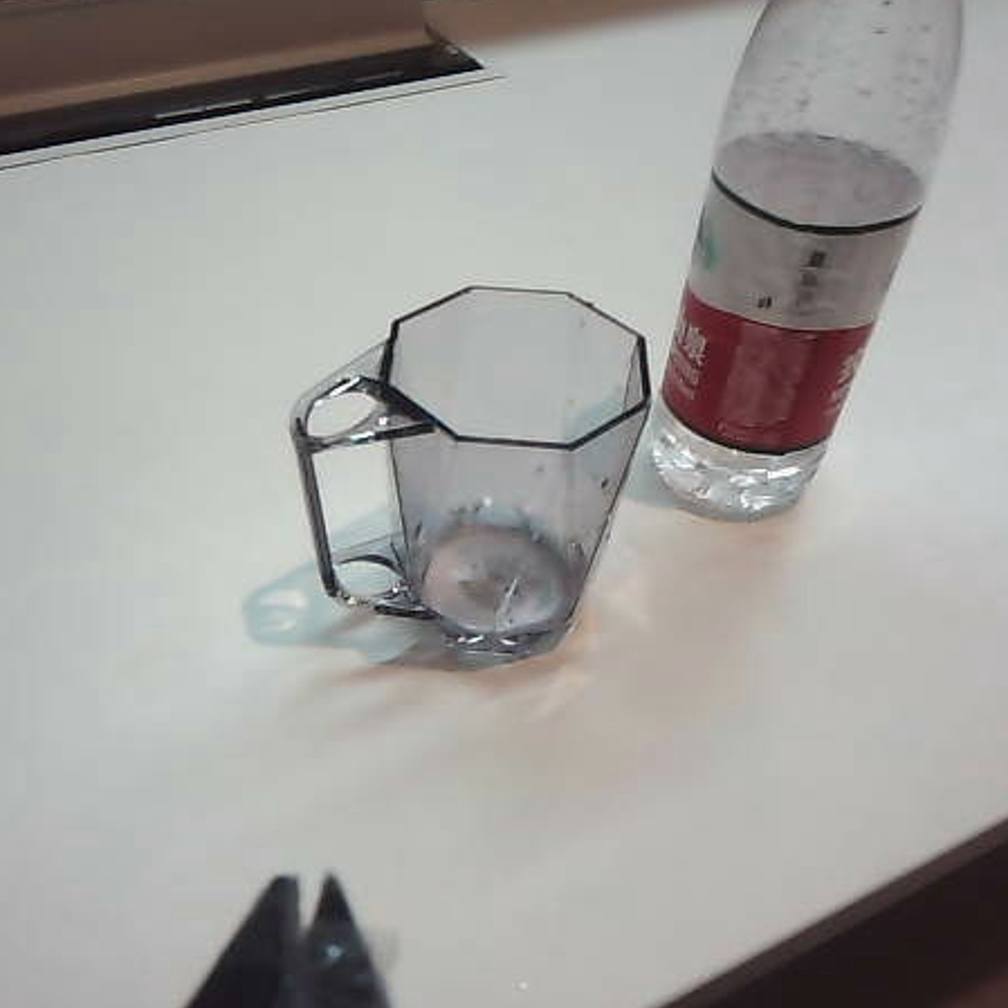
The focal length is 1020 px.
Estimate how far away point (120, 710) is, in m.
0.33
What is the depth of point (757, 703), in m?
0.34
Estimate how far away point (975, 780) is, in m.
0.32
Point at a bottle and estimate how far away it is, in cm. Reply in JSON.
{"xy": [831, 126], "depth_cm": 29.8}
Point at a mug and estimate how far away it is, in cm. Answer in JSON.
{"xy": [508, 396], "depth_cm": 34.0}
